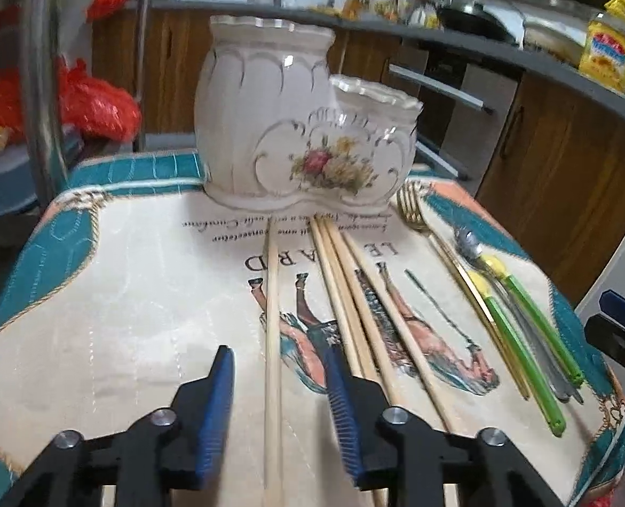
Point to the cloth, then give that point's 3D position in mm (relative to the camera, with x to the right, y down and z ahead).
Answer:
(165, 308), at (-70, 26, 145)

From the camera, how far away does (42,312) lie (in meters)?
0.12

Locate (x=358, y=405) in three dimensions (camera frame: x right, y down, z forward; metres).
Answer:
(0.014, 0.043, 0.085)

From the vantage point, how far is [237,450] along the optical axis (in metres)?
0.10

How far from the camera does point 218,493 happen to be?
8.6 cm

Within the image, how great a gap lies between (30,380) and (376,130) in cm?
24.5

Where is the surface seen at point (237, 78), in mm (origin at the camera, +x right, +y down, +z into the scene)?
(-42, -105, 171)

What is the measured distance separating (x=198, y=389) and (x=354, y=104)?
199 millimetres

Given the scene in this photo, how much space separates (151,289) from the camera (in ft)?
0.50

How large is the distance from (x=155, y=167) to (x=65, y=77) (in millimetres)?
309

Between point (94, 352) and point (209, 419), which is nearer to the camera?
point (209, 419)

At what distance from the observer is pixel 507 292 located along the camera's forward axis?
0.745ft

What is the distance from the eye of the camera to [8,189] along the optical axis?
8.12 inches

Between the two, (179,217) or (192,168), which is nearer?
(179,217)

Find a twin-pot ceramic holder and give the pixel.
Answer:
(297, 124)

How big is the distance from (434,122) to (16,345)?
108.6 cm

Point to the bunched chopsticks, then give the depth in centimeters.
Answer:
(353, 289), 18.4 centimeters

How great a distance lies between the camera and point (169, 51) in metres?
1.19

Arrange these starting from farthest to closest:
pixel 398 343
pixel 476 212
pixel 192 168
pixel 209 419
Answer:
pixel 476 212 → pixel 192 168 → pixel 398 343 → pixel 209 419

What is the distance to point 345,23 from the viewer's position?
1305mm
